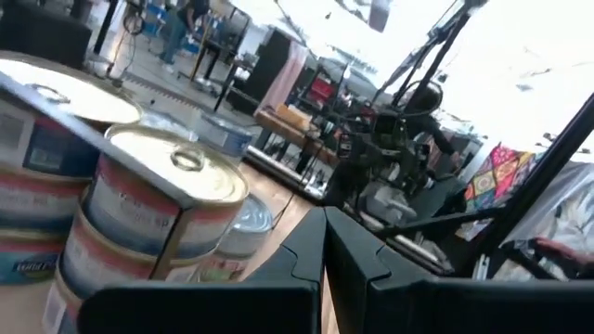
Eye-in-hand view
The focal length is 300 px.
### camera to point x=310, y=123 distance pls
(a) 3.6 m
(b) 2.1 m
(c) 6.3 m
(b)

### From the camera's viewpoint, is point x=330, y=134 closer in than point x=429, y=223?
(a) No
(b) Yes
(a)

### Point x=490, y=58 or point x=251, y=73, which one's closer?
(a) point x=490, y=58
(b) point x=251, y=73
(a)

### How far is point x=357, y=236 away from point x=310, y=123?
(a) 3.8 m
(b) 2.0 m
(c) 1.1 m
(b)

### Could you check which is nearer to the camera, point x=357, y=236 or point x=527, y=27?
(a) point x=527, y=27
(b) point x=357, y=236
(b)

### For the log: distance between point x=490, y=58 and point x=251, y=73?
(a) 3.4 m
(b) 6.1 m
(a)

